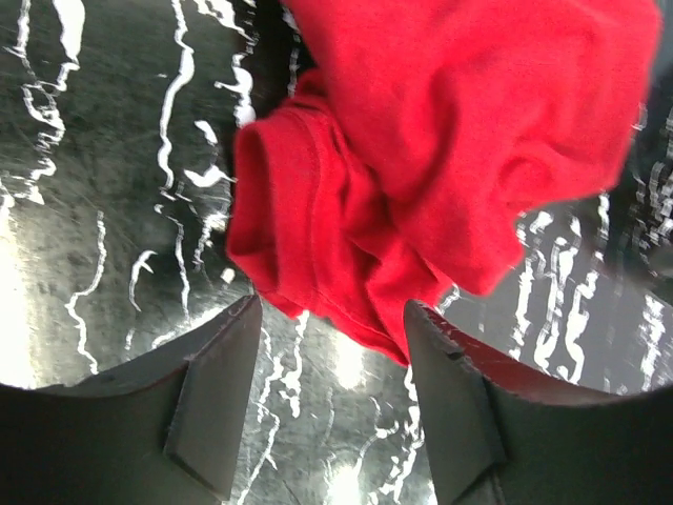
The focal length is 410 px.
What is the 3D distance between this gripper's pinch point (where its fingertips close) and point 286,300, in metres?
0.052

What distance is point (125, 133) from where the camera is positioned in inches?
6.72

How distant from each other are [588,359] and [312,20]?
0.363 meters

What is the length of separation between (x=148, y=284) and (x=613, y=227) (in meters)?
0.367

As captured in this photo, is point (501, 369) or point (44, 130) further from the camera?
point (44, 130)

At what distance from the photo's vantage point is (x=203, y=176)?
188mm

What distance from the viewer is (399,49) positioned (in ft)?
0.504

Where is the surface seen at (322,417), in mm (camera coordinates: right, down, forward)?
(-9, 94, 239)

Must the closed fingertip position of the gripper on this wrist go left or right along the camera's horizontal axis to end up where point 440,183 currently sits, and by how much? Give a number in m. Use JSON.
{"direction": "right", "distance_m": 0.043}

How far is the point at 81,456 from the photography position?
5.1 centimetres

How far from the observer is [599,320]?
36.3cm

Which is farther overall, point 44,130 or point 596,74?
point 596,74

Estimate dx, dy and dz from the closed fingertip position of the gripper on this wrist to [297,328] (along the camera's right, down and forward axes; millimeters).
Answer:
(-20, 20, 74)

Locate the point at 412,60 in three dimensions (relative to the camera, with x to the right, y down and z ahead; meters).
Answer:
(0.028, -0.074, 0.155)

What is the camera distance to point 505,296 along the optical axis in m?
0.298

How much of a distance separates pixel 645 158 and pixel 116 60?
0.409 metres

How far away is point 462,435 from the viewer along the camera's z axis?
8.3 cm

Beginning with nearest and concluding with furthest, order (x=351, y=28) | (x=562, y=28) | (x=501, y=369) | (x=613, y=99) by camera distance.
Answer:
1. (x=501, y=369)
2. (x=351, y=28)
3. (x=562, y=28)
4. (x=613, y=99)

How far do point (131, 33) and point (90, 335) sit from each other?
128 millimetres

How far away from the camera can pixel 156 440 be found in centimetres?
6.4

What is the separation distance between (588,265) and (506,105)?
236 mm

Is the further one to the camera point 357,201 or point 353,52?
point 357,201

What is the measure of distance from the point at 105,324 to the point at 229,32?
142 mm

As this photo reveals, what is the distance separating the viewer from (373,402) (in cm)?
25.6

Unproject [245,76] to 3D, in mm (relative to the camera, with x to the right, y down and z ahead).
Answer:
(-43, -84, 190)

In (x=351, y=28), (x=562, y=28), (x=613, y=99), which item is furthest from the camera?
(x=613, y=99)

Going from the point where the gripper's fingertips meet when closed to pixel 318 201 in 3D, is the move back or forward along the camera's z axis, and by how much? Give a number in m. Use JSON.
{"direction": "forward", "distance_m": 0.027}
